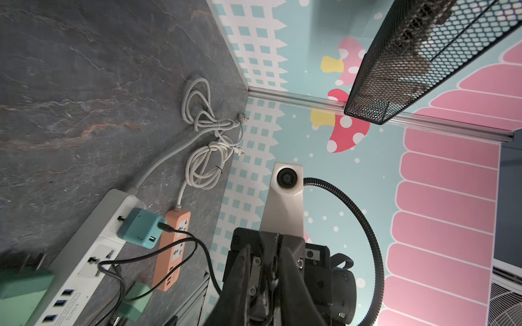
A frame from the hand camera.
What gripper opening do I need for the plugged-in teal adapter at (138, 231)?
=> 5.2cm
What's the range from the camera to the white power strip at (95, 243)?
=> 22.0cm
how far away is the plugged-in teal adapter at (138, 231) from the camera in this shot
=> 24.4cm
